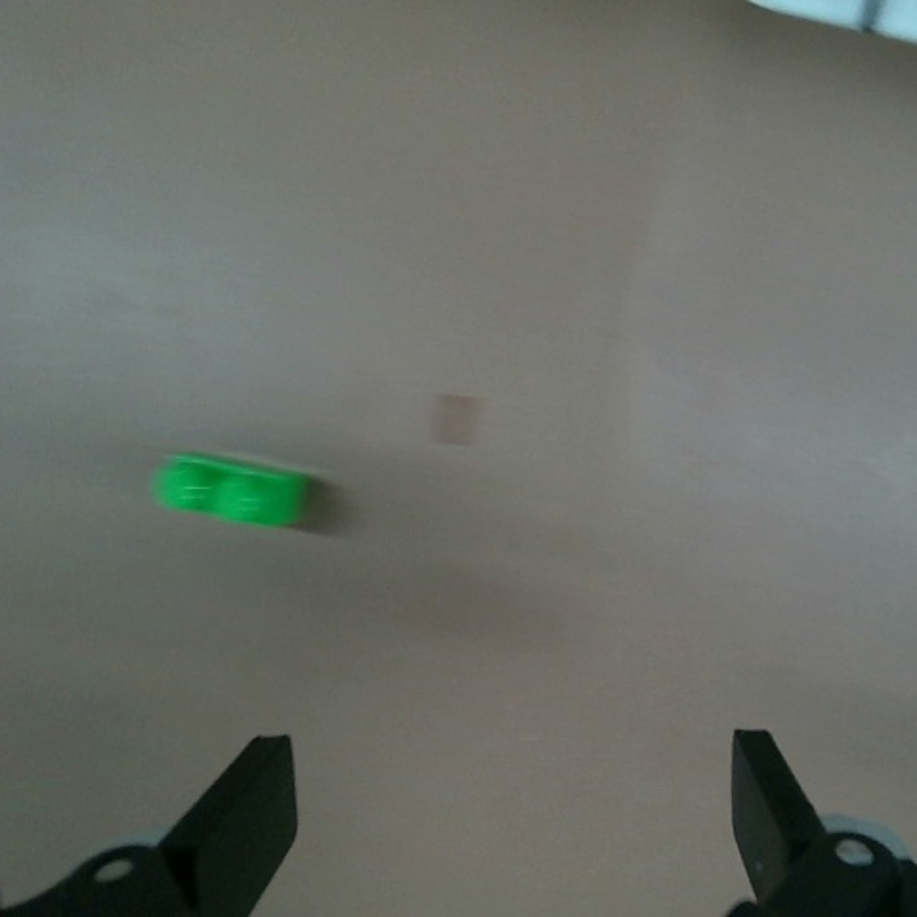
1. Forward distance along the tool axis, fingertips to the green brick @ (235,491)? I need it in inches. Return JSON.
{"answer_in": 9.8}
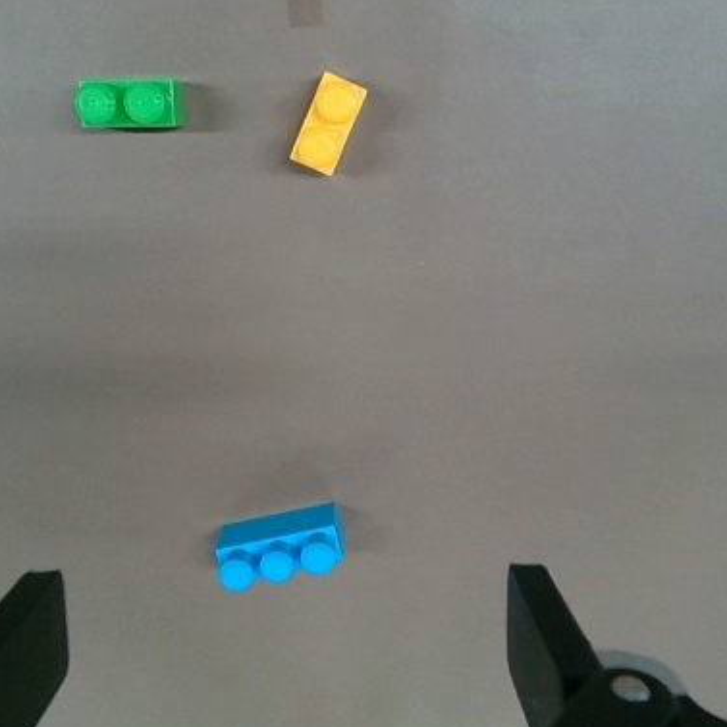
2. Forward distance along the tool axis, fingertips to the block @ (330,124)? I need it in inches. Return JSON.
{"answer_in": 13.5}
